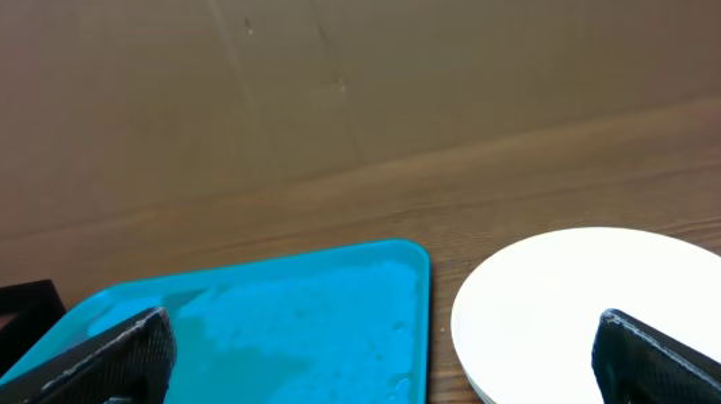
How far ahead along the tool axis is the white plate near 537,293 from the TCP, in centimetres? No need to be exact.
19 cm
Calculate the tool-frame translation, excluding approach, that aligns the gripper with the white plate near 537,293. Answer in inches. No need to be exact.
Right by 5 in; down by 6 in
